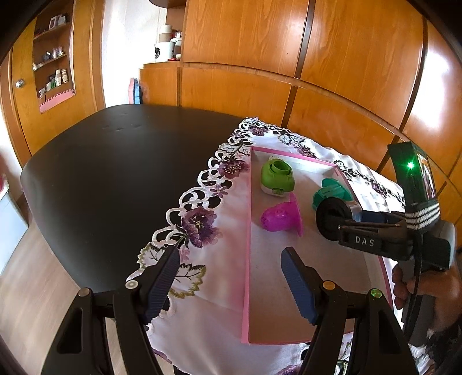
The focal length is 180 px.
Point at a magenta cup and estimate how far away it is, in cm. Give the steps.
Position in the image: (284, 216)
Edge pixels: (260, 221), (300, 213)
Span in the image = √((300 − 260)² + (221 − 213)²) = 41 px
True span ≈ 4.8 cm
Distance from the camera = focal length × true span ÷ span in the image = 180 × 4.8 ÷ 41 = 21.1 cm
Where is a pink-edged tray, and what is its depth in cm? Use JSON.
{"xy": [271, 318], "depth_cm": 14.3}
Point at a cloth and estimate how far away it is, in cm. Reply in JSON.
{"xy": [198, 335], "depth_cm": 12.8}
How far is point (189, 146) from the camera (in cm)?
35.0
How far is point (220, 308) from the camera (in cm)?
14.9
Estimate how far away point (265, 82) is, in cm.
43.4
